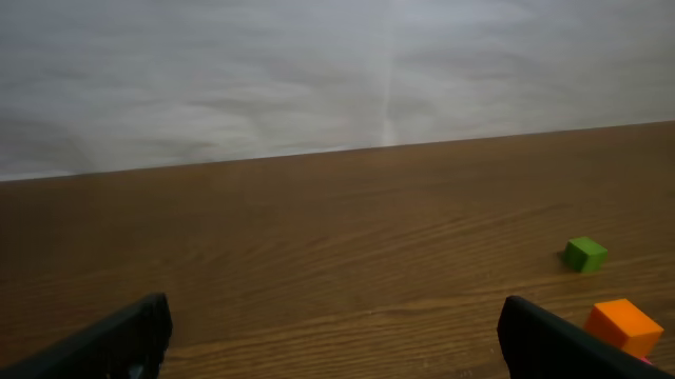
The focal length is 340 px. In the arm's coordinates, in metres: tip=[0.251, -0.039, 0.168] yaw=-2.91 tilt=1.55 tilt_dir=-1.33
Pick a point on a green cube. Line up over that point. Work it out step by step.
Green cube: at (584, 256)
Going straight down, the gripper lands: below the image
Gap right in the image ~ 0.253 m
Gap up in the image ~ 0.232 m
Image right, in the arm's axes = (cos(yaw), sin(yaw)) = (cos(-2.91), sin(-2.91)) = (-0.973, -0.230)
Image up, in the arm's axes = (-sin(yaw), cos(yaw)) = (0.230, -0.973)
Move = gap right * image right + gap up * image up = 0.253 * (-0.973, -0.230) + 0.232 * (0.230, -0.973) = (-0.193, -0.284) m
New position = tip + move = (0.251, -0.039) + (-0.193, -0.284) = (0.058, -0.323) m
Distance to move = sqrt((-0.193)**2 + (-0.284)**2) = 0.343 m
Lined up to begin with (within 0.02 m)? 0.343 >= 0.02, so no
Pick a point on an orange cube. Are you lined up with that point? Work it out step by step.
Orange cube: at (619, 325)
Going straight down, the gripper lands: below the image
Gap right in the image ~ 0.178 m
Gap up in the image ~ 0.095 m
Image right, in the arm's axes = (cos(yaw), sin(yaw)) = (cos(-2.91), sin(-2.91)) = (-0.973, -0.230)
Image up, in the arm's axes = (-sin(yaw), cos(yaw)) = (0.230, -0.973)
Move = gap right * image right + gap up * image up = 0.178 * (-0.973, -0.230) + 0.095 * (0.230, -0.973) = (-0.151, -0.133) m
New position = tip + move = (0.251, -0.039) + (-0.151, -0.133) = (0.100, -0.172) m
Distance to move = sqrt((-0.151)**2 + (-0.133)**2) = 0.201 m
Lined up (within 0.02 m)? 0.201 >= 0.02, so no
